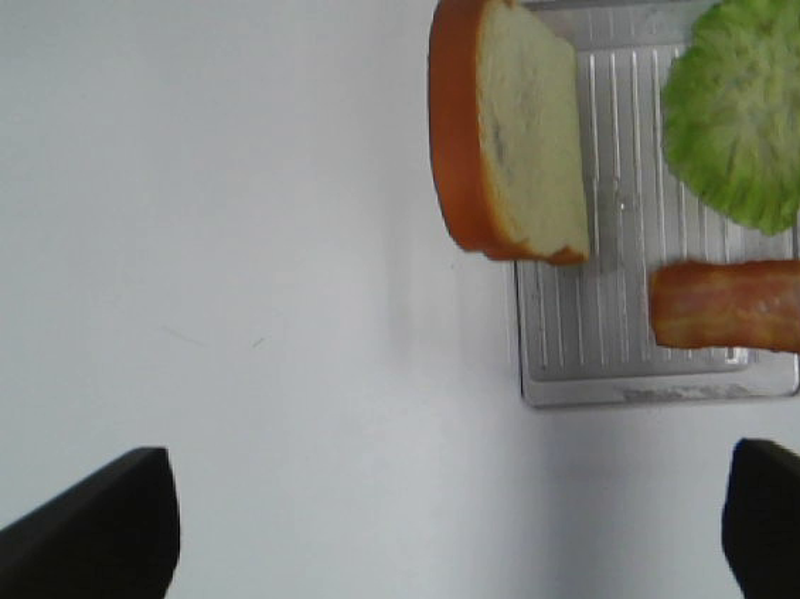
Let me know the depth of the tray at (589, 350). I need it in centimeters. Roughly is fine.
=> 38 centimetres
How far to the side of the end effector does the bacon lie? I need it in centimeters. Roughly is fine.
=> Right: 16 centimetres
Horizontal alignment with the tray requires moving which way, left or right?
=> Right
Depth to the bacon, please. I need it in centimeters. Roughly is fine.
=> 34 centimetres
